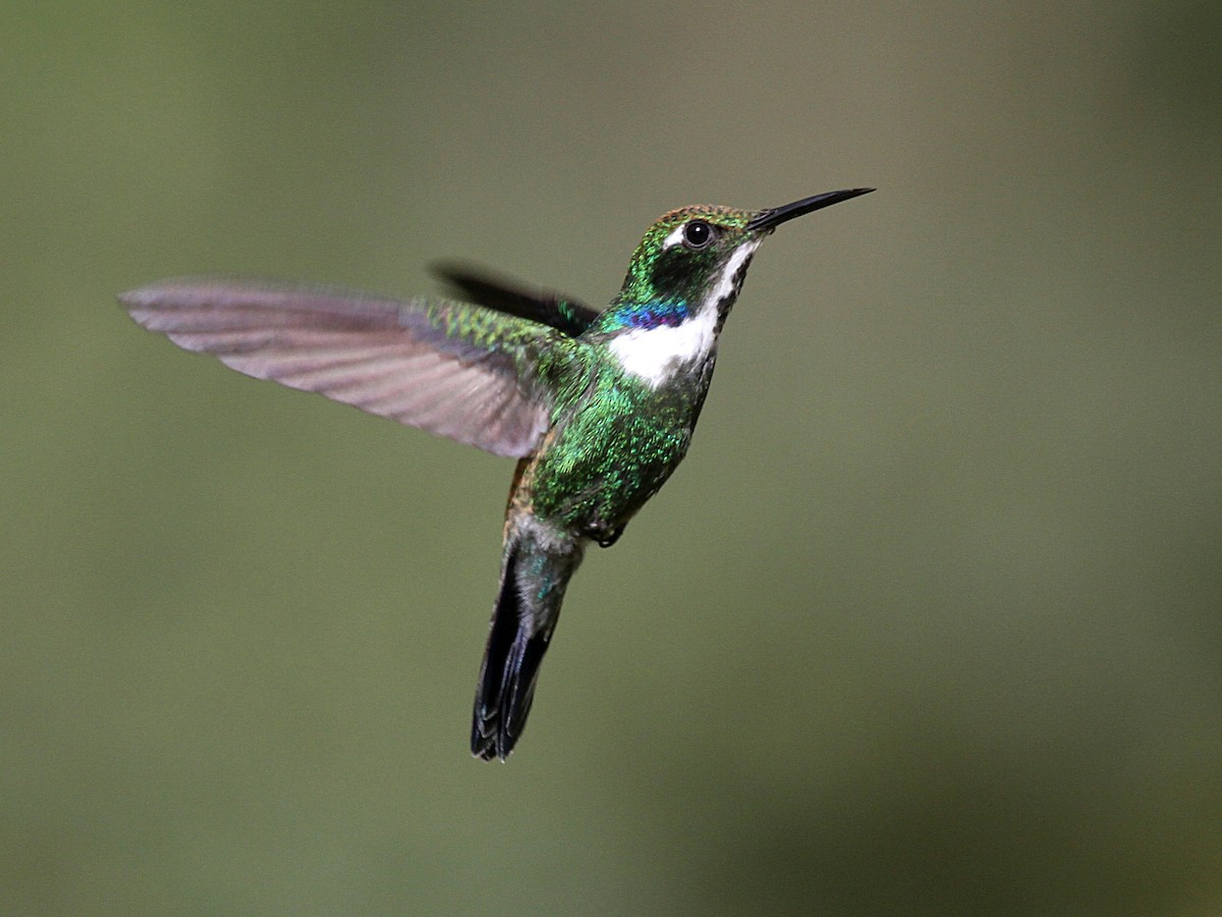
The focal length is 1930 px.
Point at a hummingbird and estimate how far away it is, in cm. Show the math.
Location: (509, 396)
Edge pixels: (118, 299), (699, 409)
Size in pixels = sqrt((699 - 118)**2 + (409 - 299)**2) = 591 px
Actual size ~ 7.5 cm
Distance from the camera = focal length * actual size / size in pixels = 1930 * 7.5 / 591 = 24.5 cm
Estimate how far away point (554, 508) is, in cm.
25.8
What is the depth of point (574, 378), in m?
0.250
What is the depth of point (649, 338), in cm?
24.5
